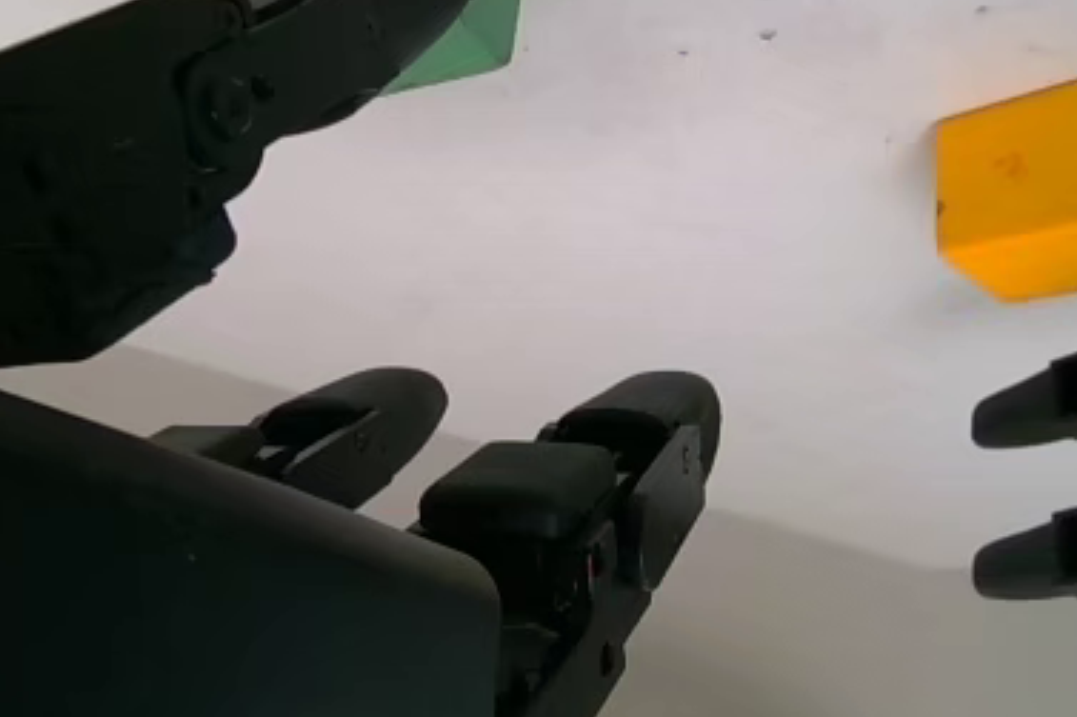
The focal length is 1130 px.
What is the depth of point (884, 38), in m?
0.319
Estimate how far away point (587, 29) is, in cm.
34.0
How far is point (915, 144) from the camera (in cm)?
36.7
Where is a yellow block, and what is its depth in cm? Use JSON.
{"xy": [1052, 178], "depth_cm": 31.4}
